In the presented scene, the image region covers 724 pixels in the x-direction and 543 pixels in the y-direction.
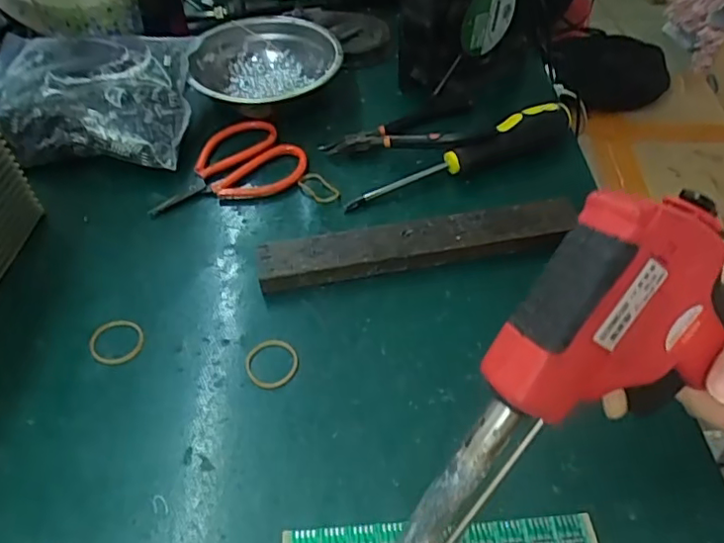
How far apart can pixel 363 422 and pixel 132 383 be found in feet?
0.429

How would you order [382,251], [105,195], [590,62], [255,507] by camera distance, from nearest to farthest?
1. [255,507]
2. [382,251]
3. [105,195]
4. [590,62]

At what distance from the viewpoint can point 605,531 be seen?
10.60 inches

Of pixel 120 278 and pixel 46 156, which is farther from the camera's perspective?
pixel 46 156

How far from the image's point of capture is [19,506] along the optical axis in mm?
279

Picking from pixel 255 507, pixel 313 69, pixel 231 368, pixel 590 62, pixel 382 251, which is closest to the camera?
pixel 255 507

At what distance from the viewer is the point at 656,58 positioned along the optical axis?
996 mm

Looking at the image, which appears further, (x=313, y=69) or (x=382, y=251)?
(x=313, y=69)

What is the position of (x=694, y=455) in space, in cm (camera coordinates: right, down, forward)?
(16.4, 9.0, 28.6)

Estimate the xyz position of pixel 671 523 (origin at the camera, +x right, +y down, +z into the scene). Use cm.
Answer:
(14.3, 11.7, 27.0)

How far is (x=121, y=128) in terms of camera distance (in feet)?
1.384

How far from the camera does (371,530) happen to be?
0.885ft

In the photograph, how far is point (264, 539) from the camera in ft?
0.884

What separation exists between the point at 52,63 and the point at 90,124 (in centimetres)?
7.9

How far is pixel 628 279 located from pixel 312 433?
0.180 metres

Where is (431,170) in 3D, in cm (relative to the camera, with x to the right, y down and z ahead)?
(5.1, -7.3, 42.1)

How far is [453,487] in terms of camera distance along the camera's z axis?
0.684 ft

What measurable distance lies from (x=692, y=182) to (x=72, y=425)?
912mm

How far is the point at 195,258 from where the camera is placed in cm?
38.4

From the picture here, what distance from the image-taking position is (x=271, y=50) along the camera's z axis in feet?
1.705

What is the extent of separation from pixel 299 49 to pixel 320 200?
17.8cm

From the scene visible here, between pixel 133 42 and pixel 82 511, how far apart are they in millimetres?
340

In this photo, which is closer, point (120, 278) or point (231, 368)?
point (231, 368)
